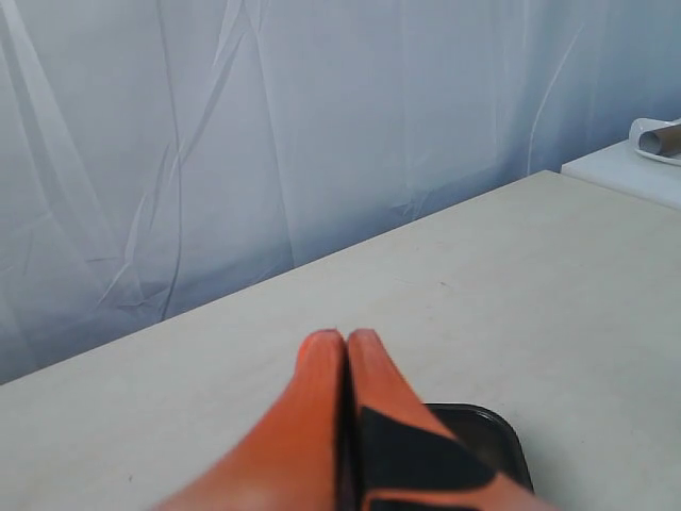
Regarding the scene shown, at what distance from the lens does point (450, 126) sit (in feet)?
3.183

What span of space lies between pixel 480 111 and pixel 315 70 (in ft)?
1.202

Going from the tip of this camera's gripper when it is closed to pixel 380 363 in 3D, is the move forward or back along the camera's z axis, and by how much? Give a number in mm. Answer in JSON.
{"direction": "back", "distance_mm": 22}

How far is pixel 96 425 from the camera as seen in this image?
583 mm

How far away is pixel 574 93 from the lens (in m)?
1.121

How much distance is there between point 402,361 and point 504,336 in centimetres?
13.6

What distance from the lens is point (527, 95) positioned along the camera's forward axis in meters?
1.043

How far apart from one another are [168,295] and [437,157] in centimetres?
53.7

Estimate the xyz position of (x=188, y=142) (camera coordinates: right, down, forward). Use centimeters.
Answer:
(-20.8, -12.5, 73.0)

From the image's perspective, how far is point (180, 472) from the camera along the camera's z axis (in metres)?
0.522

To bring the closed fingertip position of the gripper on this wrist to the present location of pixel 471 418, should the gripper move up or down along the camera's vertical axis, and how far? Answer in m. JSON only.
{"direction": "down", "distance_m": 0.144}

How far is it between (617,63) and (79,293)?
1.153 meters

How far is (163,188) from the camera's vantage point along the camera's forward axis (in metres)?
0.738

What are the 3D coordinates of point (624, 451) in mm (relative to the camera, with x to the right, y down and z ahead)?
(272, 210, 505)

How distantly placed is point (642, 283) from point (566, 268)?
0.098m

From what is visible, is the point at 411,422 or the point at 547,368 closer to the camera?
the point at 411,422

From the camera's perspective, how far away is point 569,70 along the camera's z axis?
1.084 m

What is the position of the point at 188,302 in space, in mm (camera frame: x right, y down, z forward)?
(-239, 113, 837)

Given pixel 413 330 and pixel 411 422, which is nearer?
pixel 411 422

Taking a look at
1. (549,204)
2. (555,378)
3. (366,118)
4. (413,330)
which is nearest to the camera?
(555,378)

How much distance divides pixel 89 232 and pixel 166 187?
0.379ft

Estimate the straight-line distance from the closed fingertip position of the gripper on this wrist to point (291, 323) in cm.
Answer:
61.1

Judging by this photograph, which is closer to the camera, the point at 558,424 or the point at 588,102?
the point at 558,424

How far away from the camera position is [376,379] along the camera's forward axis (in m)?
0.092

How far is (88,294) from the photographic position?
742 mm

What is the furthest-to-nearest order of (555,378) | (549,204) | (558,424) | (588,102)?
1. (588,102)
2. (549,204)
3. (555,378)
4. (558,424)

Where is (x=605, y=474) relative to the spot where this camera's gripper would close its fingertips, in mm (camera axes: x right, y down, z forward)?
(243, 190, 366)
